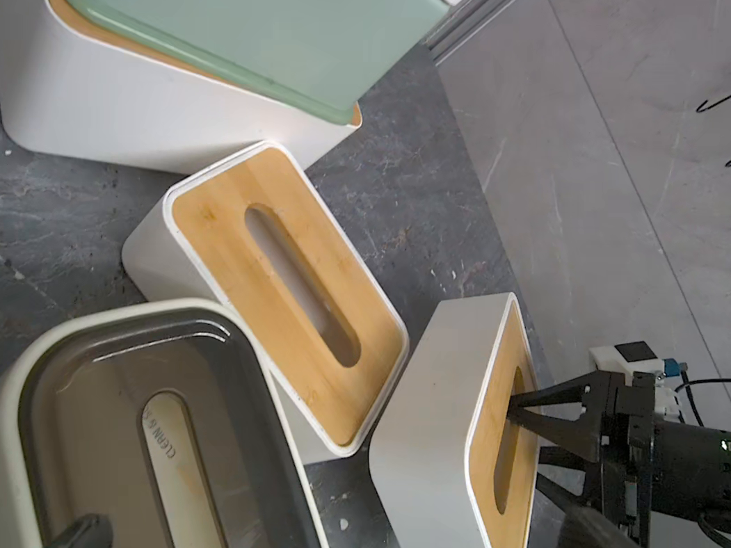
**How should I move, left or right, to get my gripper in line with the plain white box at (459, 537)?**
Right

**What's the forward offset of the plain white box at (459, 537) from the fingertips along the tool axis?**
0.113 meters

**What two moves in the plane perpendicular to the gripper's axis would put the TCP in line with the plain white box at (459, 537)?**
0.067 meters right / 0.151 meters down

